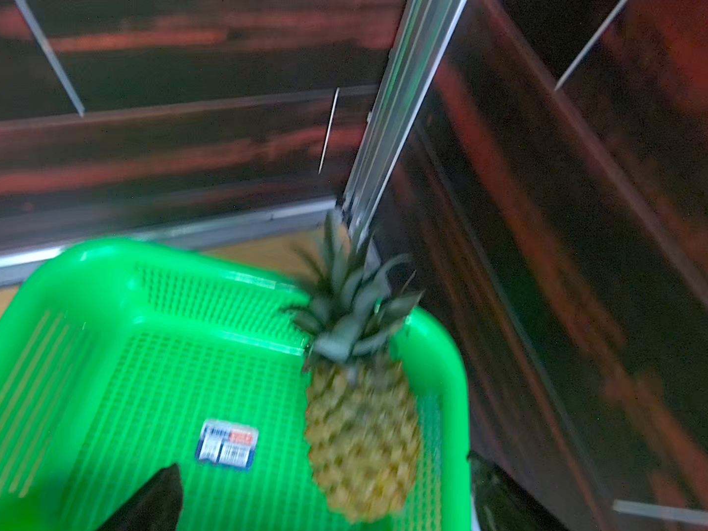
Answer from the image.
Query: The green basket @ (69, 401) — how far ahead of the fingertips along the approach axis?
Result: Roughly 164 mm.
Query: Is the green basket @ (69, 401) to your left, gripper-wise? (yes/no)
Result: yes
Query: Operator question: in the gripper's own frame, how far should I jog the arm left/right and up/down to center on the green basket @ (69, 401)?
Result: Left 232 mm, then down 127 mm.
